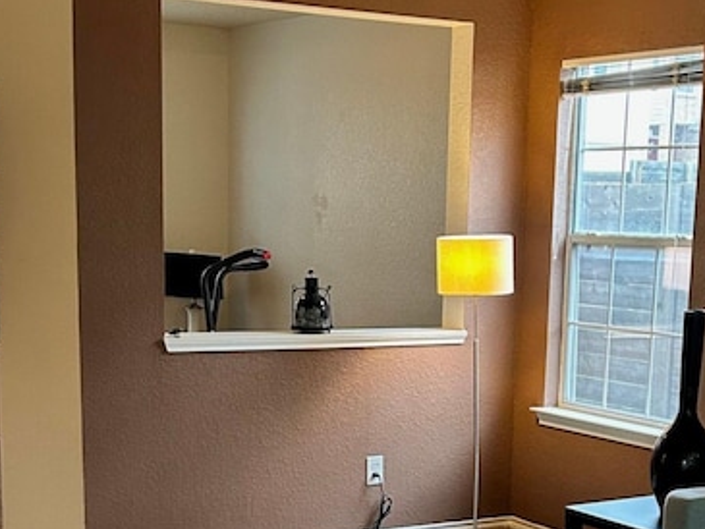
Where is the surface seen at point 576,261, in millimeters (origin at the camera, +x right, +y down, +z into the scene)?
(967, -12, 4473)

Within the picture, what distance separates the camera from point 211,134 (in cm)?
689

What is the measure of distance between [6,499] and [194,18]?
3451mm

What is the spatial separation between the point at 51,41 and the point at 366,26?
1.98 metres

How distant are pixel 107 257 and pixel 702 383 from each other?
89.1 inches

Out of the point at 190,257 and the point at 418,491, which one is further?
the point at 190,257

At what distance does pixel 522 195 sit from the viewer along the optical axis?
4.63 m

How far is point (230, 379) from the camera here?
417 cm

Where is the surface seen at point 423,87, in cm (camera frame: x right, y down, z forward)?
(35, -86, 505)

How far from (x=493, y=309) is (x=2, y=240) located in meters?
2.04

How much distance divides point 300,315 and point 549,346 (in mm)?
1094

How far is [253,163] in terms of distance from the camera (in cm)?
662

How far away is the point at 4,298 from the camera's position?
397cm

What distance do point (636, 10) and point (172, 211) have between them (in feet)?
12.0

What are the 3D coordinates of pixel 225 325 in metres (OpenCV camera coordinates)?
(-0.82, 0.39, 6.87)

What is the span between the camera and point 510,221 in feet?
15.2

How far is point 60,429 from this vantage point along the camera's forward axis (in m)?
3.99

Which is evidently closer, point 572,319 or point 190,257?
point 572,319

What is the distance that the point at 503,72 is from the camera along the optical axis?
455 cm

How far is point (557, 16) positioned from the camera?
14.6ft

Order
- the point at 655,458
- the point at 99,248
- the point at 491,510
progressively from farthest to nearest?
the point at 491,510 > the point at 99,248 > the point at 655,458

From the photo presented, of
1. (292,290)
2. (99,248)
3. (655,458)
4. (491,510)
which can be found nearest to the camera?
(655,458)

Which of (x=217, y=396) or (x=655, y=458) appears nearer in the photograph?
(x=655, y=458)
